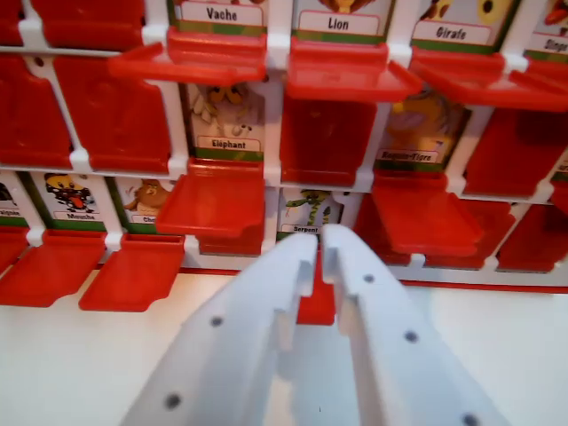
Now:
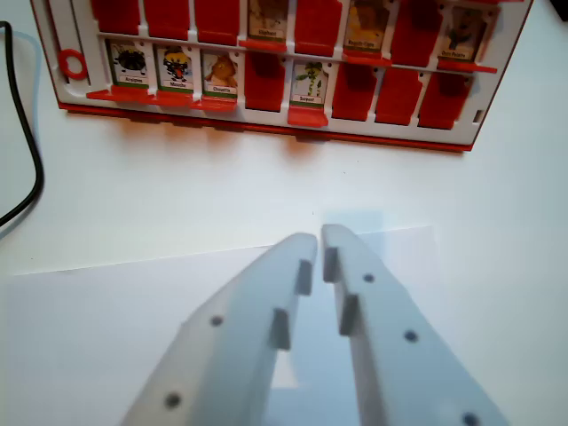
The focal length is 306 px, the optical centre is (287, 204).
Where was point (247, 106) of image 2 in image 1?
[201, 252]
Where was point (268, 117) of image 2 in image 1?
[240, 262]
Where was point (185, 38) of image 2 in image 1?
[68, 166]
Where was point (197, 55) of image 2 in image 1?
[100, 184]
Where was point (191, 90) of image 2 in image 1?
[103, 227]
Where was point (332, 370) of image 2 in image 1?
out of view
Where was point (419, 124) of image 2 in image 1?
[498, 268]
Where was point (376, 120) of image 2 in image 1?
[426, 264]
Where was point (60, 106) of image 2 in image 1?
out of view
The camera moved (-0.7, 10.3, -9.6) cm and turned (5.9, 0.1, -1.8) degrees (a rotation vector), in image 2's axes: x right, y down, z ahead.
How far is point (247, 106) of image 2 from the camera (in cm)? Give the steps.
Same point in image 1: (201, 252)
Lens distortion: small
Without the rotation = (201, 252) rotated by (-5.9, -0.1, 1.8) degrees = (197, 282)
Disparity in y = 282 − 106 = 176 px
Pixels from centre = 282 − 204 = 78 px
Depth = (focal length × move down − pixels from centre × move ahead) ÷ disparity = (306 × 10.3 − 78 × (-9.6)) ÷ 176 = (3151.8 − (-748.8)) ÷ 176 = 3900.6 ÷ 176 = 22.2 cm
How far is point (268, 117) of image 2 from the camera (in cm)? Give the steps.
Same point in image 1: (240, 262)
Lens distortion: small
Without the rotation = (240, 262) rotated by (-5.9, -0.1, 1.8) degrees = (236, 294)
Disparity in y = 294 − 117 = 177 px
Pixels from centre = 294 − 204 = 90 px
Depth = (focal length × move down − pixels from centre × move ahead) ÷ disparity = (306 × 10.3 − 90 × (-9.6)) ÷ 177 = (3151.8 − (-864)) ÷ 177 = 4015.8 ÷ 177 = 22.7 cm
